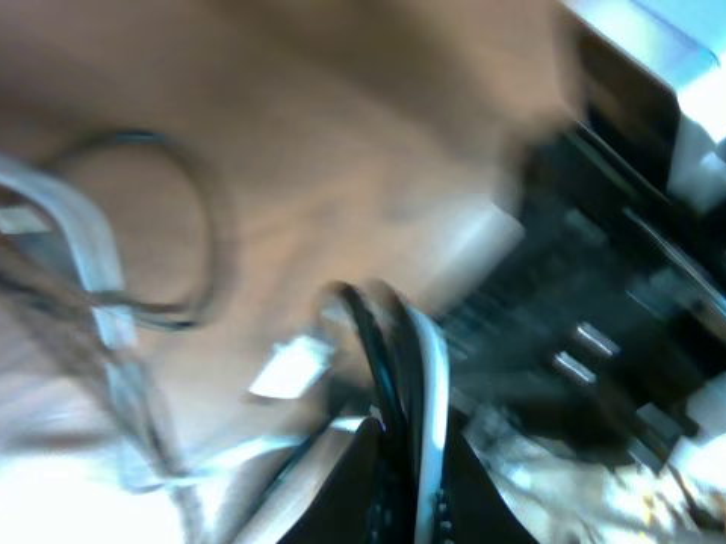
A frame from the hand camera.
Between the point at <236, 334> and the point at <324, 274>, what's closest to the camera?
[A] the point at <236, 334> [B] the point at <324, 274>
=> [A]
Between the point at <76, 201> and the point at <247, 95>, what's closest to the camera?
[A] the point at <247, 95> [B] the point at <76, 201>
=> [B]
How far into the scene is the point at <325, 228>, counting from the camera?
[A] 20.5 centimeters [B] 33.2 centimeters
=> [B]
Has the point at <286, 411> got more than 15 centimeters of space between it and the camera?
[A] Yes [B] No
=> [A]
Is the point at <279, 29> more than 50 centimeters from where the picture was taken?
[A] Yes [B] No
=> [B]
